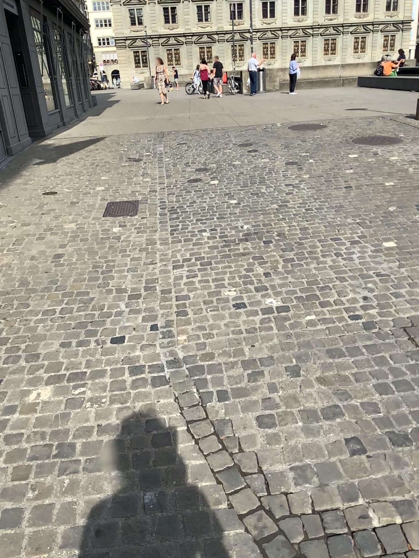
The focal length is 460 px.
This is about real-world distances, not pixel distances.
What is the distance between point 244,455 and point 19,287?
2.26 metres

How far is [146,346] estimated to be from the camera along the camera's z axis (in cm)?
273

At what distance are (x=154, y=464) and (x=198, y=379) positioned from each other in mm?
592

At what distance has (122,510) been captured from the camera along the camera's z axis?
5.67ft

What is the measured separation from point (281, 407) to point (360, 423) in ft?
1.17

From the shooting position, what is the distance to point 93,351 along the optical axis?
2.70 metres

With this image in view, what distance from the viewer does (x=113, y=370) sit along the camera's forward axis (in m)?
2.53

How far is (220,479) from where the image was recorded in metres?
1.85

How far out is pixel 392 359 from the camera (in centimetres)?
244

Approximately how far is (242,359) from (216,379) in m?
0.21

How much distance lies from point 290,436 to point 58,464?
99cm

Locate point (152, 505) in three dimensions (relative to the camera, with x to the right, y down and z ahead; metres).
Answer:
(-0.21, 0.87, 1.74)

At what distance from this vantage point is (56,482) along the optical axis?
6.08ft

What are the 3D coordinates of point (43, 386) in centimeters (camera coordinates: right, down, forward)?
(-86, 59, 242)

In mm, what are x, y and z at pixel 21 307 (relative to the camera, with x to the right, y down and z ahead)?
(-1281, 237, 3184)

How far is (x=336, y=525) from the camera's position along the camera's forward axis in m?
1.65

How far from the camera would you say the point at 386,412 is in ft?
6.91

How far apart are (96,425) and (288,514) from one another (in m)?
0.95
